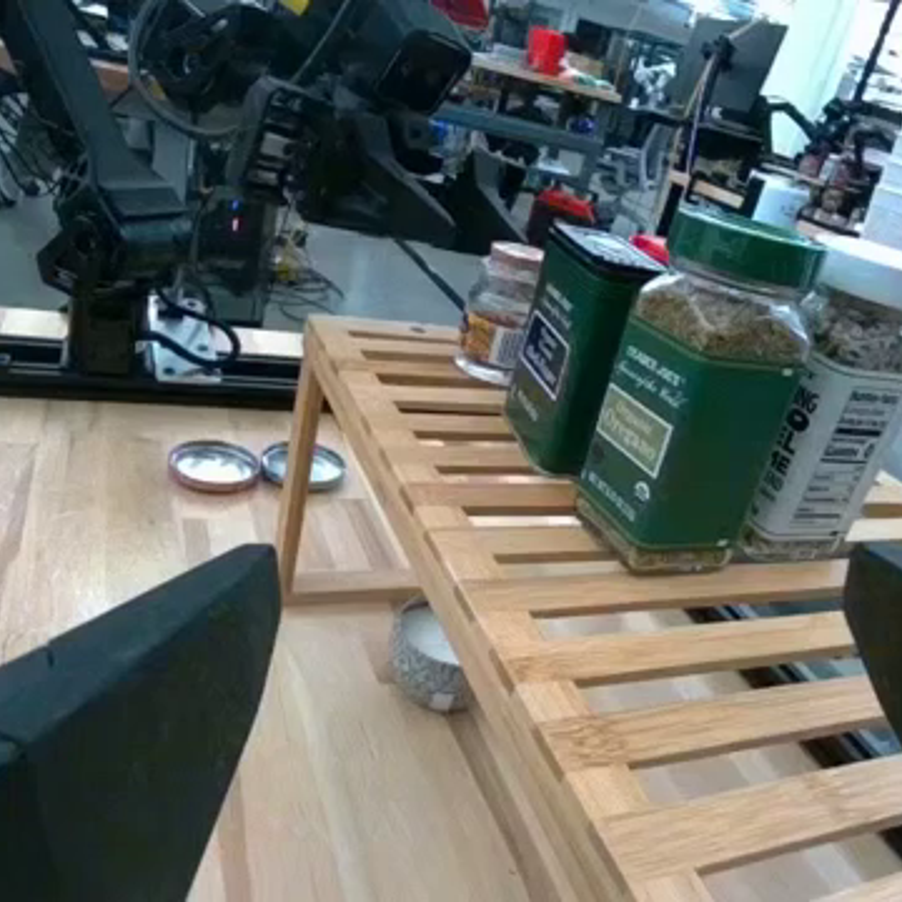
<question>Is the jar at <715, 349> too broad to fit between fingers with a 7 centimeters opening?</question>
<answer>no</answer>
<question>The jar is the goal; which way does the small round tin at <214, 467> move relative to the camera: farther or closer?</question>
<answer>closer</answer>
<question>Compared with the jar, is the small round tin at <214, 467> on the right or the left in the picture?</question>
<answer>left</answer>
